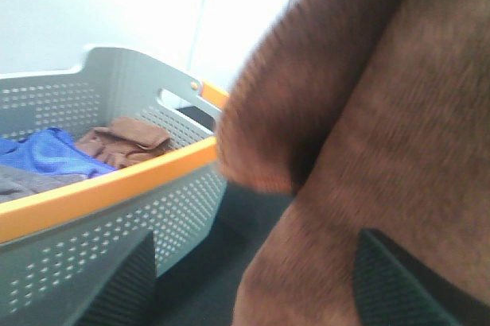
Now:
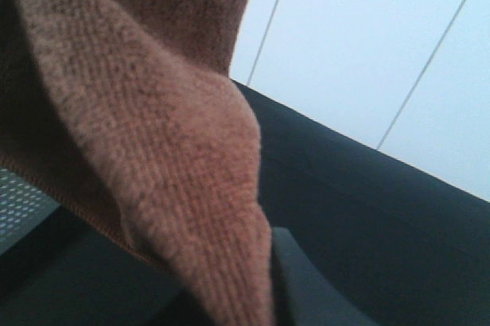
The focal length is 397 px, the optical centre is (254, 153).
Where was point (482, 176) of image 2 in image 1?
out of view
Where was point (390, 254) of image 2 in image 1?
out of view
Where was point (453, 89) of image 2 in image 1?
out of view
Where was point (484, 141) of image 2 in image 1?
out of view
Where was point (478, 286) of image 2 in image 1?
out of view
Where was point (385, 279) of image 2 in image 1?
out of view
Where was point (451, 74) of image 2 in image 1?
out of view
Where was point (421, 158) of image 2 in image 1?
out of view
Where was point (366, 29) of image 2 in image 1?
out of view
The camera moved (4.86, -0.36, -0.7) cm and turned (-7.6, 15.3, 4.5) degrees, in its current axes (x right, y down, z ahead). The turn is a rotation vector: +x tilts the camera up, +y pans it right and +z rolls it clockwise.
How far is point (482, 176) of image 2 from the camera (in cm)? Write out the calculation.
Same point in image 1: out of view, so can't triangulate
Estimated depth ≈ 114.2 cm
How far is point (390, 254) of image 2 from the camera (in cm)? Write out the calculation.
Same point in image 1: out of view, so can't triangulate
Estimated depth ≈ 67.0 cm
